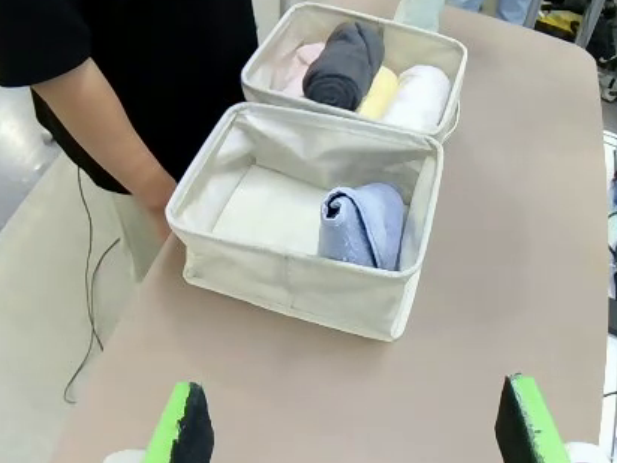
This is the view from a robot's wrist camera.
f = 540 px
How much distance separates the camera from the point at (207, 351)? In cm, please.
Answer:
61.1 cm
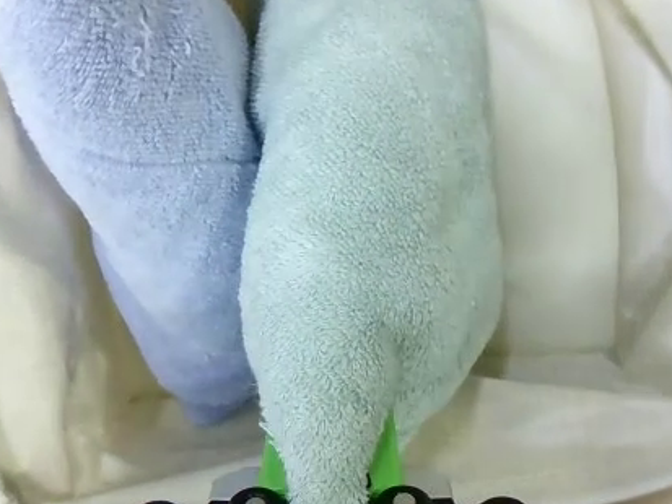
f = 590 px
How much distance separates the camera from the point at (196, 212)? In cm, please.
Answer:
18.1 cm
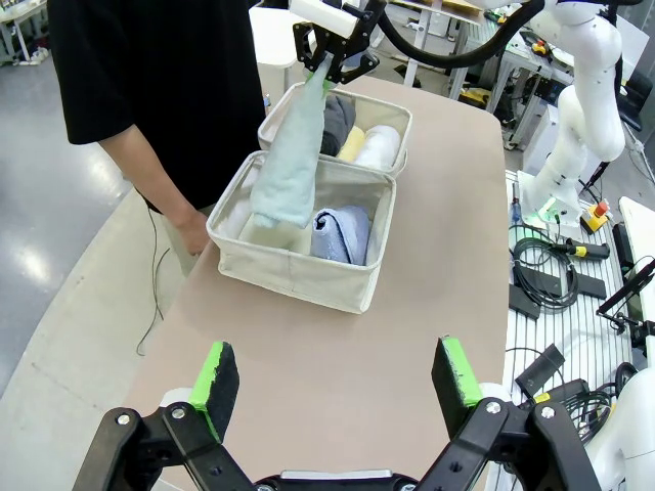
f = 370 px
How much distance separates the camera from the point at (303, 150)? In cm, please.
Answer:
49.3 cm
